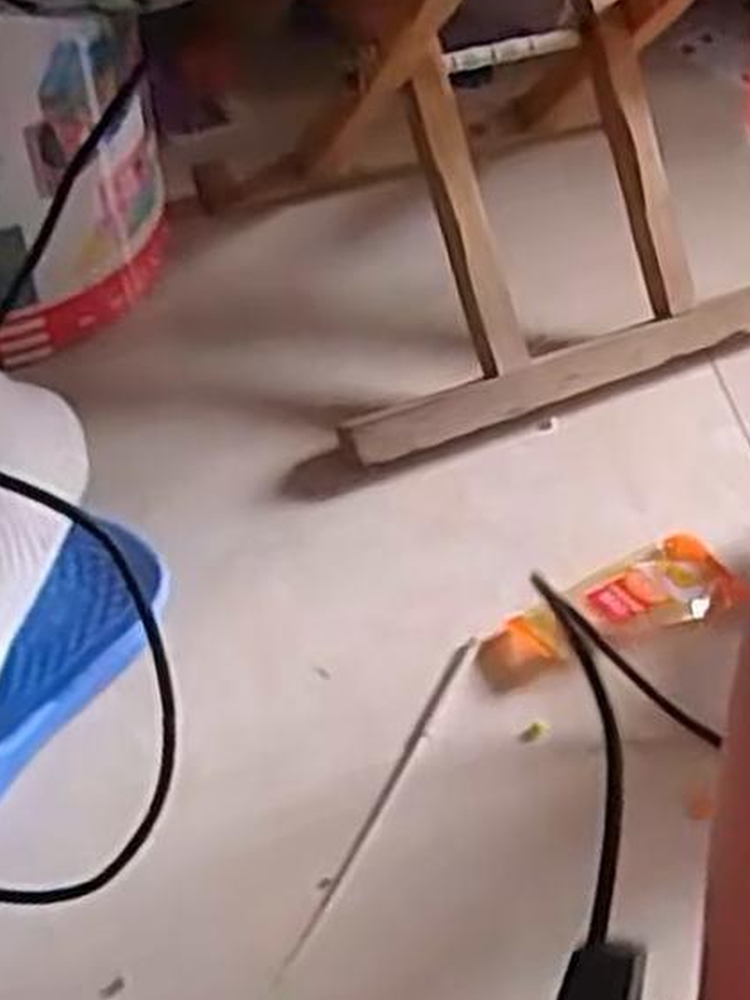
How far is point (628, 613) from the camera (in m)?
0.614
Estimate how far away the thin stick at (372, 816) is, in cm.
55.8
